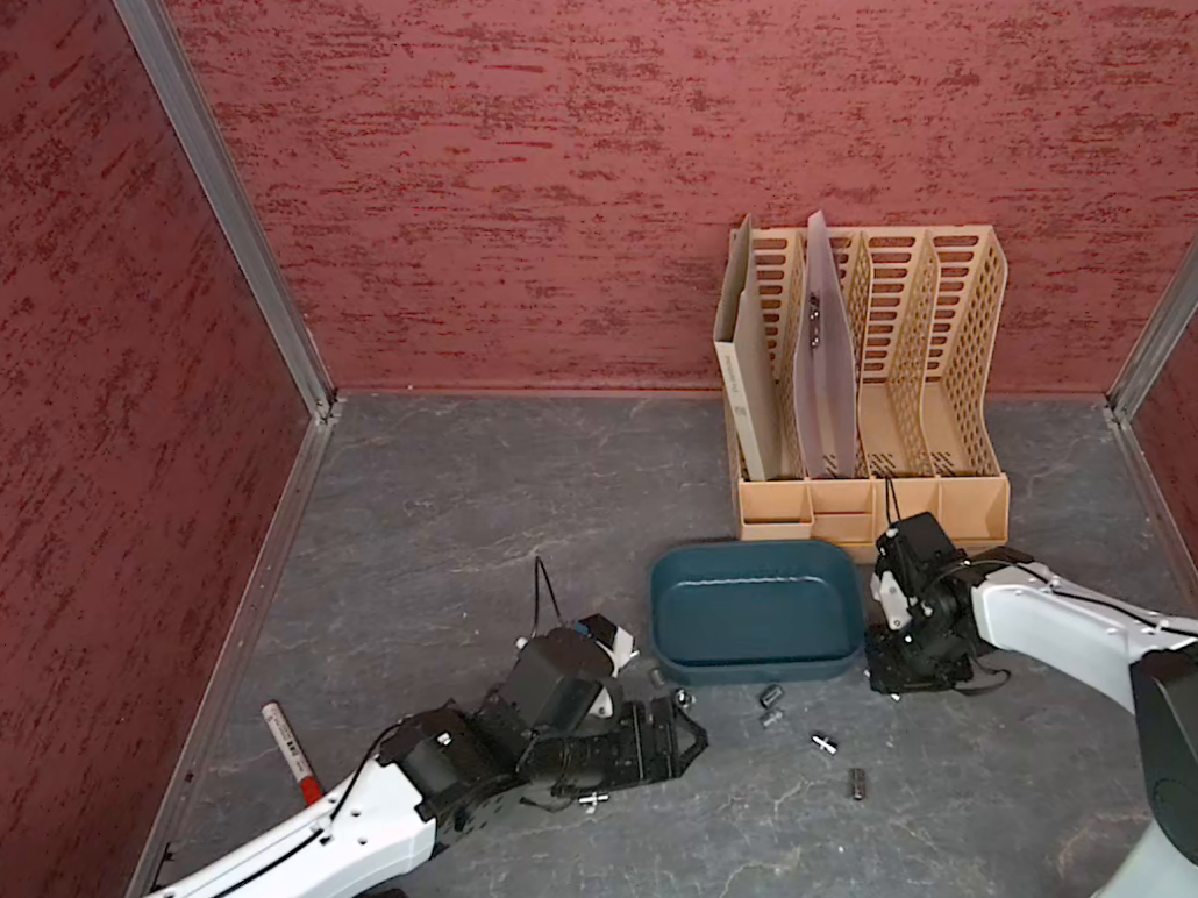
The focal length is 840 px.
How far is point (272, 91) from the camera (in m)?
0.92
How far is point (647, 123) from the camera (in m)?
0.94
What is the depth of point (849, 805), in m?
0.87
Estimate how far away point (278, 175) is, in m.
1.00
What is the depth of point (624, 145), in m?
0.96
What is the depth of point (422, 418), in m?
1.20
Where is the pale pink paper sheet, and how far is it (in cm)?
(825, 417), 120.1 cm
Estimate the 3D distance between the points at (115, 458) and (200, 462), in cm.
14.6
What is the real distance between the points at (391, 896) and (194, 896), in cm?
26.1
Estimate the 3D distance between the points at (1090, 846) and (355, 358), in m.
1.10
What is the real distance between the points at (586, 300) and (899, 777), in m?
0.71
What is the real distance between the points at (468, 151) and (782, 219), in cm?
38.0
